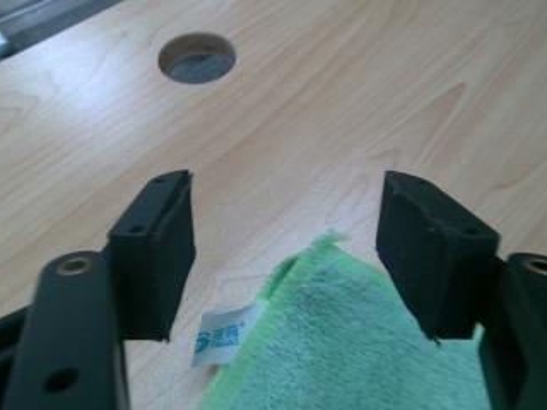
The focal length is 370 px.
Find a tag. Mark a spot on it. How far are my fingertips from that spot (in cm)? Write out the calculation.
Where the fingertips would meet: at (296, 211), depth ~ 11.2 cm
Tag: at (226, 325), depth ~ 14.8 cm
Forward = object depth - fingertip depth = 14.8 - 11.2 = 3.6 cm
Right of the fingertips ~ -2.5 cm
Down from the fingertips ~ 4.6 cm
Straight-line distance = sqrt(forward**2 + right**2 + down**2) = sqrt(3.6**2 + (-2.5)**2 + 4.6**2) = 6.4 cm
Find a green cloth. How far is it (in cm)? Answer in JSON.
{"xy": [337, 352], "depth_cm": 14.6}
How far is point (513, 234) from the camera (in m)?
0.172
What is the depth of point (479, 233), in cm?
7.6
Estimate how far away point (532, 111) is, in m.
0.211
